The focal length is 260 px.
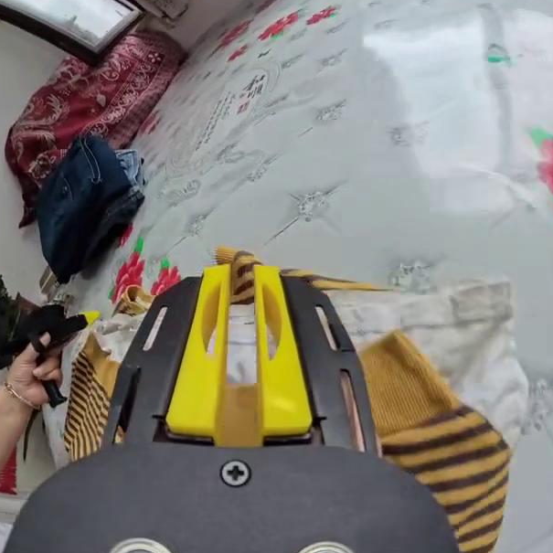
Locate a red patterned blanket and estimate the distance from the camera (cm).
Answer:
[88, 92], 83.6 cm

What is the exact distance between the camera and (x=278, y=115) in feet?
1.130

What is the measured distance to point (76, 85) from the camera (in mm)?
800

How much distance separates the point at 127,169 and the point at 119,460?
0.720 m

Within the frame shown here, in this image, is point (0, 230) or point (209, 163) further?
point (0, 230)

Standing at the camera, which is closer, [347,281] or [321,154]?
[347,281]

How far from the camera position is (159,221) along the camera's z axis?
0.457 metres

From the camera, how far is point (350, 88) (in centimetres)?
27.6

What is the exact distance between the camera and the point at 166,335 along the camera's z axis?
0.256 ft

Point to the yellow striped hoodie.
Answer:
(444, 421)

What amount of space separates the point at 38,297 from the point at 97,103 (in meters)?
1.126

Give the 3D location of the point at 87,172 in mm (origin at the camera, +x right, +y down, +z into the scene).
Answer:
(-445, -257, 474)

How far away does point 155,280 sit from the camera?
1.250 ft

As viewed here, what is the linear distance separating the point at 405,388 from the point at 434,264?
8.9 cm

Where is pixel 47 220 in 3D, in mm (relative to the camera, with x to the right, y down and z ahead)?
(-632, -161, 520)

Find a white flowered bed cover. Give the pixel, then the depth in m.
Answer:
(380,147), 0.224 m

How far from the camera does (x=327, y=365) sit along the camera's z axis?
0.076 meters

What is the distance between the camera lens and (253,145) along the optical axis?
0.352 metres

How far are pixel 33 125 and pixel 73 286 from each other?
0.855 m

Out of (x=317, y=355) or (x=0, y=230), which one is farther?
(x=0, y=230)
